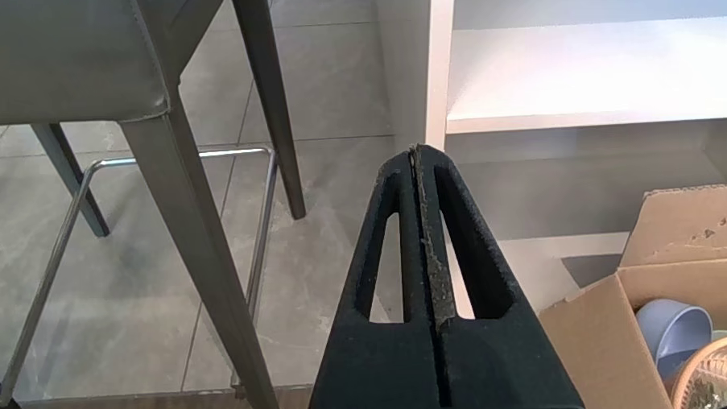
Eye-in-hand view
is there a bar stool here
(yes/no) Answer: Yes
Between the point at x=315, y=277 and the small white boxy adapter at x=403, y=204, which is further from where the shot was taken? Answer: Not in view
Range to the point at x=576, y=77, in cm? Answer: About 49.3 centimetres
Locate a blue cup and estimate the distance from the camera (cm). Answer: x=672, y=331, 60.1 centimetres
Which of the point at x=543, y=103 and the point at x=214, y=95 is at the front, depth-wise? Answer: The point at x=543, y=103
